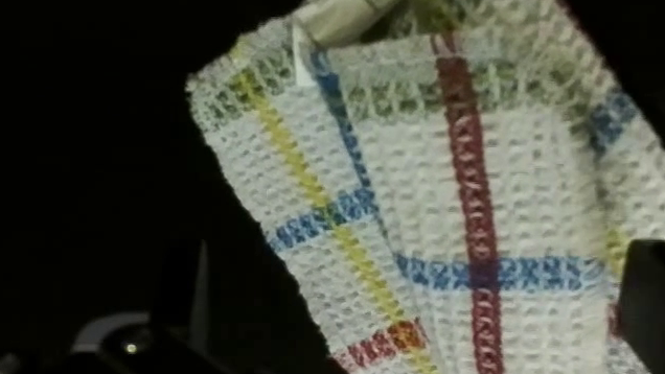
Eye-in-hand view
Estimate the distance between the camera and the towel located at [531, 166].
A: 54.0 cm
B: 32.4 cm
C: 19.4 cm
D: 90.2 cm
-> C
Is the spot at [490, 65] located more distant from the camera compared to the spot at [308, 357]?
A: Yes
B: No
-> B
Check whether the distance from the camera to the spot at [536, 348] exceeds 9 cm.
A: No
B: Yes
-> B
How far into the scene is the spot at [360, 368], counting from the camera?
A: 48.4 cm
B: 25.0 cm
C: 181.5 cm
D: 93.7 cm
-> B
